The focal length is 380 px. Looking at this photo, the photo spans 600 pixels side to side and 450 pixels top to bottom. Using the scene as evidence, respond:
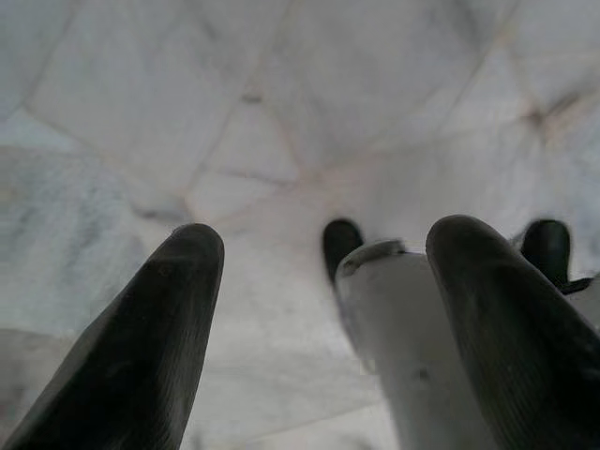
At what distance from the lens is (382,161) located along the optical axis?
622 millimetres

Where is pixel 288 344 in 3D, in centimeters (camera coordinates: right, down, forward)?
(-2.3, 20.5, 65.2)

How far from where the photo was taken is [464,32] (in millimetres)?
608

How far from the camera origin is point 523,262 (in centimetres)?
8.0

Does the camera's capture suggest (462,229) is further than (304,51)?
No

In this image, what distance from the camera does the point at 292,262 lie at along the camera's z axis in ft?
2.10

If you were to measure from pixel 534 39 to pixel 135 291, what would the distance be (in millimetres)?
740

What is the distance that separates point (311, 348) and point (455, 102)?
1.543 feet

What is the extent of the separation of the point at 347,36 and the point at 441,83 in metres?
0.17

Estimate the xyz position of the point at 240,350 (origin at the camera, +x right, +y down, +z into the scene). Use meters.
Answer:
(-0.105, 0.215, 0.655)

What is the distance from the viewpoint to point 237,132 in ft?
2.06

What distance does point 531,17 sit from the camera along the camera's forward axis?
60.5cm

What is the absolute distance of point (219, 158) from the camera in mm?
634

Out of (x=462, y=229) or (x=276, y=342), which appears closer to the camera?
(x=462, y=229)

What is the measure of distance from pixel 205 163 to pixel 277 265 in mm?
209

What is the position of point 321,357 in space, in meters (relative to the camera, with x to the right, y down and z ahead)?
(0.033, 0.226, 0.650)

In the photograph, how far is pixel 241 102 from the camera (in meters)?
0.62

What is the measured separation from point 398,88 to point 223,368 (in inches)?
21.85

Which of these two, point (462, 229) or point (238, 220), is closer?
point (462, 229)

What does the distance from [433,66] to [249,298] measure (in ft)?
1.60

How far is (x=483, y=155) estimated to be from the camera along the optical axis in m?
0.62
